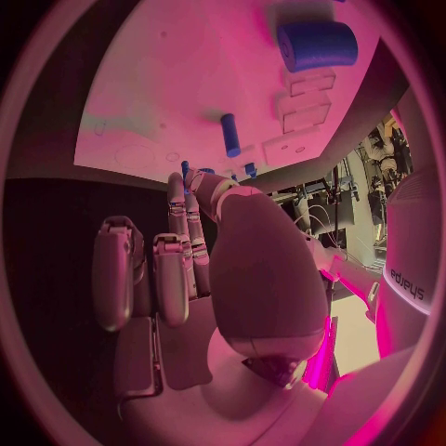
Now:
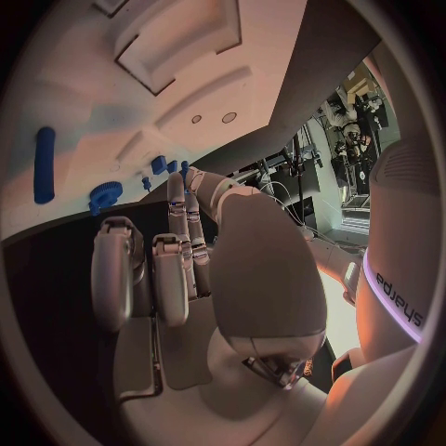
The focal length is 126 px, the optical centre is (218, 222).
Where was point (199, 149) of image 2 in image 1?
[273, 164]
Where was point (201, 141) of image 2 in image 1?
[277, 160]
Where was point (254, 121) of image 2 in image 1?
[311, 153]
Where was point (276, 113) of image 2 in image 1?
[325, 149]
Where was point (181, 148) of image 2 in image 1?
[265, 161]
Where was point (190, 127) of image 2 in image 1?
[278, 150]
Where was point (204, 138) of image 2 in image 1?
[280, 158]
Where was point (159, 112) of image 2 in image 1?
[269, 137]
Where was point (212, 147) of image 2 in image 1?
[280, 165]
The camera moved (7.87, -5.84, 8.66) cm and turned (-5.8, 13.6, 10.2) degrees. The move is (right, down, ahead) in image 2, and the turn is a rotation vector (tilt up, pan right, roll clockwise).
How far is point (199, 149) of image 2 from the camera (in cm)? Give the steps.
In image 1: (273, 164)
Lens distortion: too large to triangulate
Depth by eye ≈ 21.4 cm
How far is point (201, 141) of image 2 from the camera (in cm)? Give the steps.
In image 1: (277, 160)
Lens distortion: too large to triangulate
Depth by eye ≈ 18.9 cm
